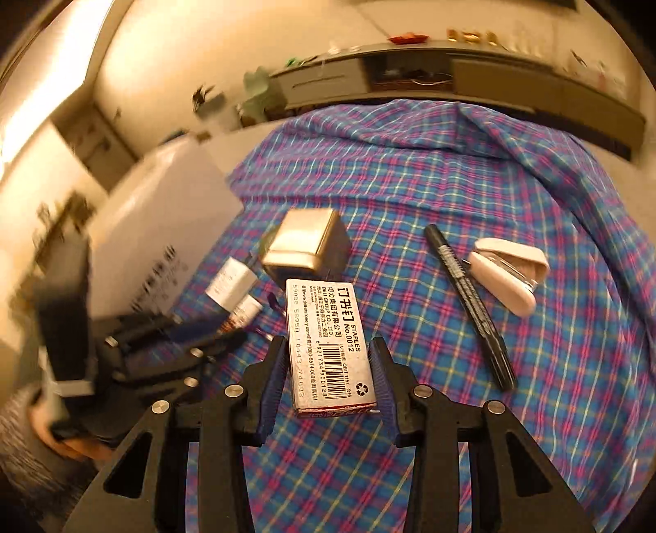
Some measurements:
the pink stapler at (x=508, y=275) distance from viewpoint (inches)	5.1
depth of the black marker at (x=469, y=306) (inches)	5.6
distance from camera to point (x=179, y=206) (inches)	8.9
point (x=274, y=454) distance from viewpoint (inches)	5.5
